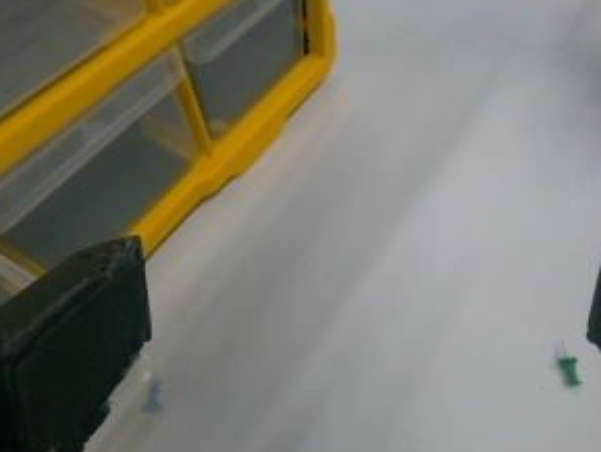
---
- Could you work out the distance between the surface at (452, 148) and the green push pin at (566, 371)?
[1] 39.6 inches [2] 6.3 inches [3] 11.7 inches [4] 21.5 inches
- 2
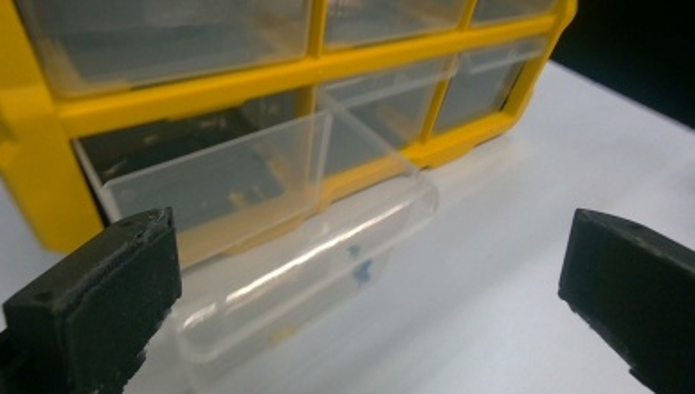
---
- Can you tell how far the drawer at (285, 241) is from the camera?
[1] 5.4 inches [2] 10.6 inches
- 2
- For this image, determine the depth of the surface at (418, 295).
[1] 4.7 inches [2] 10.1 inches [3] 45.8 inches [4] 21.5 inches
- 2
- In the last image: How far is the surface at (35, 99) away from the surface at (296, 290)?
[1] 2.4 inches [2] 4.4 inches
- 2
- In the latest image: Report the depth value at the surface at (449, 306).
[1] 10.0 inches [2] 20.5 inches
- 1
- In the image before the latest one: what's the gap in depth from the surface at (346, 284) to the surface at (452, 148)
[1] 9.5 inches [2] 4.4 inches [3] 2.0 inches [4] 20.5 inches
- 3
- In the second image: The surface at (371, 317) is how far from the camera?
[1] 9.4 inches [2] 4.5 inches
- 1
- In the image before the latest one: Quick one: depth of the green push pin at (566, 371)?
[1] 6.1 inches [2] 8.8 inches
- 2
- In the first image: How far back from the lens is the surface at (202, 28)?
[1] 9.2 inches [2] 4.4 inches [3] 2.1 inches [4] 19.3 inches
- 1
